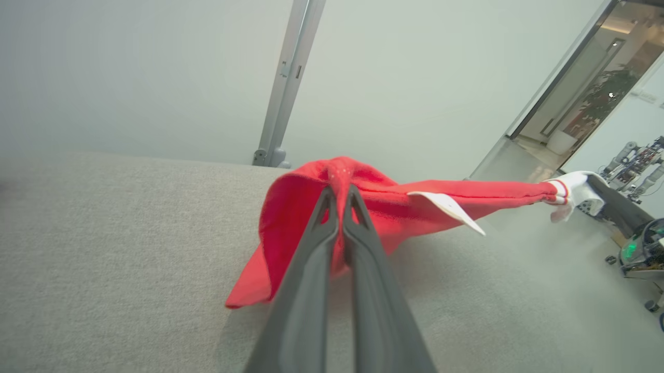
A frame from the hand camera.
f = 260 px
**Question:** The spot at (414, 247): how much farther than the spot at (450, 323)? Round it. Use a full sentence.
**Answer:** The front-to-back separation from the spot at (450, 323) back to the spot at (414, 247) is 4 inches.

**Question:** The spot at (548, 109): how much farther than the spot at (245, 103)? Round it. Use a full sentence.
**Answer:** The front-to-back separation from the spot at (245, 103) back to the spot at (548, 109) is 118 inches.

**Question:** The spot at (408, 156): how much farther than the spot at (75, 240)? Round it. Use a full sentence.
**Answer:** The front-to-back separation from the spot at (75, 240) back to the spot at (408, 156) is 30 inches.

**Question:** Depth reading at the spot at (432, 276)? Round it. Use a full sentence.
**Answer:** The estimated depth of the spot at (432, 276) from the camera is 16 inches.

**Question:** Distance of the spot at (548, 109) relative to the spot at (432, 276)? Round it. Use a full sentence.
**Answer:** A straight line from the spot at (432, 276) to the spot at (548, 109) would be 183 inches long.

